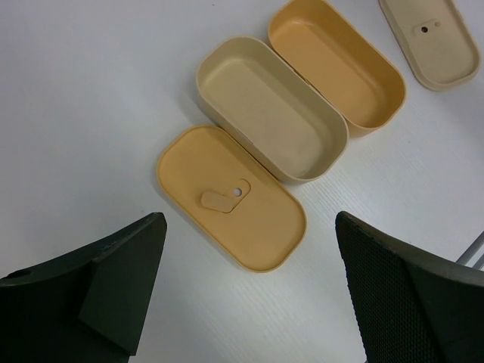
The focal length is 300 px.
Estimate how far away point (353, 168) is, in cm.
38.0
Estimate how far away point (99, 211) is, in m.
0.32
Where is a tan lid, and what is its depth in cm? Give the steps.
Location: (209, 174)
Opposite edges: (175, 141), (289, 254)
Size in the image = sqrt((289 - 175)^2 + (254 - 141)^2) = 161 px
True size ≈ 18.6 cm
Depth = focal length * true size / size in the image = 300 * 18.6 / 161 = 34.7 cm
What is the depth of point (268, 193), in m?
0.35
